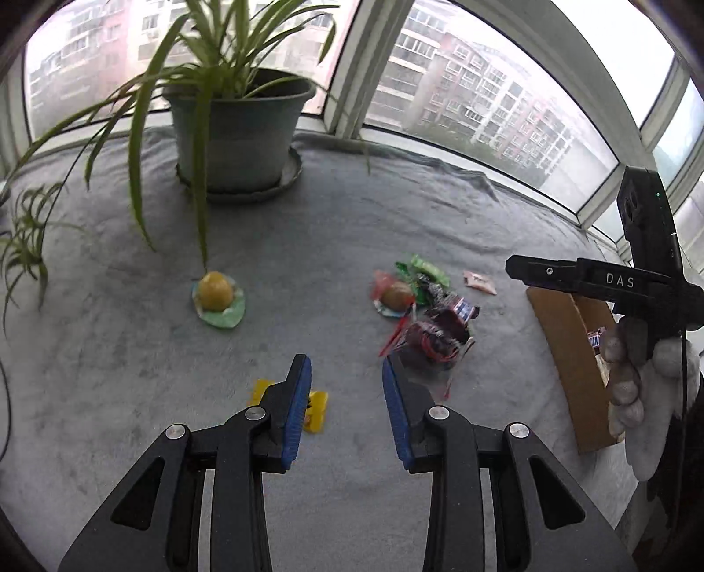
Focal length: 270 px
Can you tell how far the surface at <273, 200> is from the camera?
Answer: 27.1 cm from the camera.
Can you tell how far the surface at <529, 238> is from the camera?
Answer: 42.7 cm from the camera.
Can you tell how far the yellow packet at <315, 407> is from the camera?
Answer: 16.5 cm from the camera.
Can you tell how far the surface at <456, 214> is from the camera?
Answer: 36.8 cm from the camera.
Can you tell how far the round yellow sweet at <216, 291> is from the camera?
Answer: 18.2 cm from the camera.
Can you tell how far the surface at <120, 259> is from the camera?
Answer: 18.0 cm from the camera.
